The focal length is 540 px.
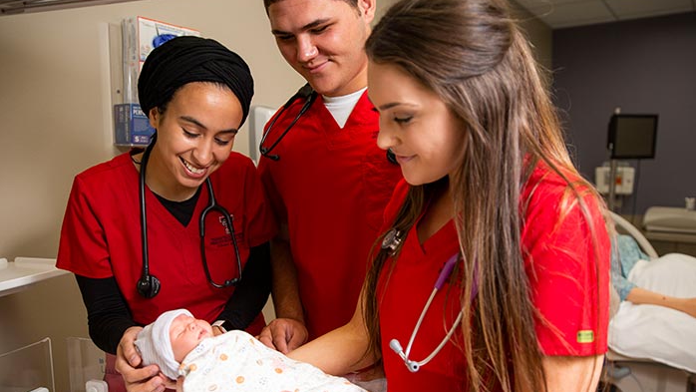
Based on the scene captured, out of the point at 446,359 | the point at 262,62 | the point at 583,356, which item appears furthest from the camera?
the point at 262,62

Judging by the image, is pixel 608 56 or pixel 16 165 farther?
pixel 608 56

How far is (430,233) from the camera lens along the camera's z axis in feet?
3.23

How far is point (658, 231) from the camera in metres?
4.41

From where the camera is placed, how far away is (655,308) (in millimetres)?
2504

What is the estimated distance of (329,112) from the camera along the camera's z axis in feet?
4.55

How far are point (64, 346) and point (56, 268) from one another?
0.42m

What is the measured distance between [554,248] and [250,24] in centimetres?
180

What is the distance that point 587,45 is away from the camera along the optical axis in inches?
205

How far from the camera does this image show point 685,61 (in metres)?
4.73

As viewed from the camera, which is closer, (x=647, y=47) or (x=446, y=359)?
(x=446, y=359)

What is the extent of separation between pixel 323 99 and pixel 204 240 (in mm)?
469

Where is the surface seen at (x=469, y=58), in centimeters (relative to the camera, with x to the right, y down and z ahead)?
(17, -19, 76)

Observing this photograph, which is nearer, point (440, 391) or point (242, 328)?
point (440, 391)

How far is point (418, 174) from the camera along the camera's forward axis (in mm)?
840

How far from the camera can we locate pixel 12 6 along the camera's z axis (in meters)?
1.12

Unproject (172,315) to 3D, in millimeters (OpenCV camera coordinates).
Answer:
(-325, 221, 1008)

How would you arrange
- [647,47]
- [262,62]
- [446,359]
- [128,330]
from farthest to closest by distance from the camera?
[647,47]
[262,62]
[128,330]
[446,359]

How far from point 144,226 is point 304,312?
0.50 metres

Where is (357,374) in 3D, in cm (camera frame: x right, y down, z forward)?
(2, 38, 116)

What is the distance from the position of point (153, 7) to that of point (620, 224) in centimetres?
301

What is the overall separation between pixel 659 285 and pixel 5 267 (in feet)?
9.72

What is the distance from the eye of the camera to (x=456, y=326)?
837mm
